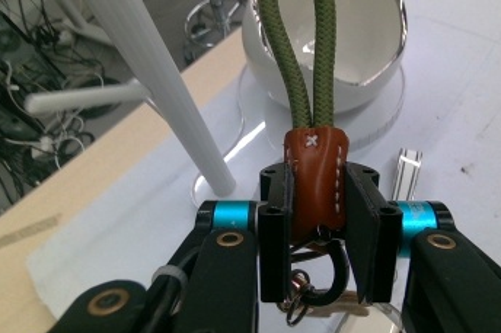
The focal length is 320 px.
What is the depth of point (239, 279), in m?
0.06
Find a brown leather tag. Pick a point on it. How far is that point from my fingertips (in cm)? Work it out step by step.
Where the fingertips would meet: at (312, 195), depth ≈ 11.4 cm
Brown leather tag: at (316, 146), depth ≈ 9.2 cm
Forward = object depth - fingertip depth = 9.2 - 11.4 = -2.2 cm
Right of the fingertips ≈ -0.1 cm
Down from the fingertips ≈ -1.6 cm
Total distance = √(forward² + right² + down²) = √((-2.2)² + (-0.1)² + (-1.6)²) = 2.7 cm
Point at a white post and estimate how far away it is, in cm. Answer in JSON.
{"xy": [123, 18], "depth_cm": 12.7}
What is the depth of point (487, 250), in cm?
23.0
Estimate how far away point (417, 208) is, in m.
0.08
